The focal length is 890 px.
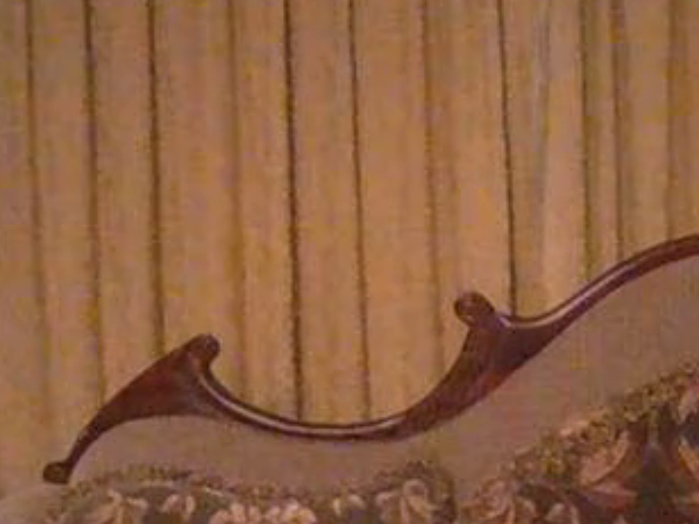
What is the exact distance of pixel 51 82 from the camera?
8.179 ft

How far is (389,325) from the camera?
2.330 m

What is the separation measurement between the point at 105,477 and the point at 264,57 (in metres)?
1.196

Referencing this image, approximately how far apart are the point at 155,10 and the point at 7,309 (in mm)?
888

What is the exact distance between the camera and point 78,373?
248.9 cm

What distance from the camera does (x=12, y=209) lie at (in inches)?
98.88

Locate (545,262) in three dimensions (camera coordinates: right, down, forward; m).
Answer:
(0.499, 0.000, 2.230)

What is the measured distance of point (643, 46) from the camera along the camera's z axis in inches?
86.65

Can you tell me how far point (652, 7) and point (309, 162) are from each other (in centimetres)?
93.6

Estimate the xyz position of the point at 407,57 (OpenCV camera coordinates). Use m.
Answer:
(0.152, -0.509, 2.312)

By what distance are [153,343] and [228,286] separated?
0.858ft

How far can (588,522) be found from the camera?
1384 millimetres

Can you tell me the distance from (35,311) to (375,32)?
1174 millimetres

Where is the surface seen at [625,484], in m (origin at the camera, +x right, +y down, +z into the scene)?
(0.455, 0.365, 1.397)

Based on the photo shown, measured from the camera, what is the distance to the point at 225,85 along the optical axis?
2.398 meters

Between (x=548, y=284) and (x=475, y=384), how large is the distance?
0.560 meters

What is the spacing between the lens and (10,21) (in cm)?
251.7

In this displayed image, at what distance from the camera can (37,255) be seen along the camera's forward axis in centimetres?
250.2
